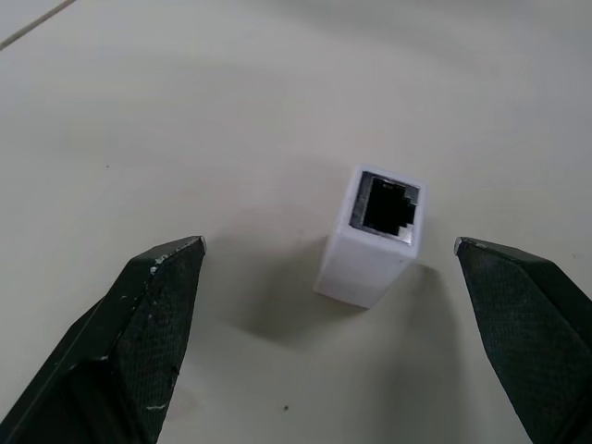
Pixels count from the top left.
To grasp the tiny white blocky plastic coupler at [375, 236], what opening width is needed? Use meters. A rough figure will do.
0.02
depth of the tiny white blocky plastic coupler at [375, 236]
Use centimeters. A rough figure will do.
8
